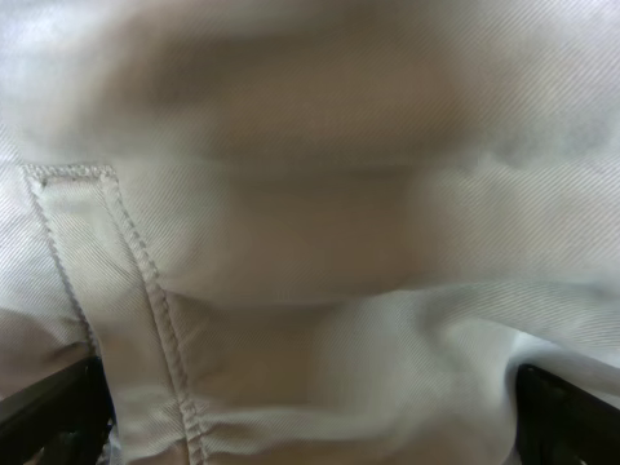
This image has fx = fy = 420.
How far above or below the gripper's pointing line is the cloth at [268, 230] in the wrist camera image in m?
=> Up by 0.037 metres
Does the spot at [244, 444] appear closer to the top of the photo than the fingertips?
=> No
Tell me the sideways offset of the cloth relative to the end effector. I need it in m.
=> Left by 0.008 metres
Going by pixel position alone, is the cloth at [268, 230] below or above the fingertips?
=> Above
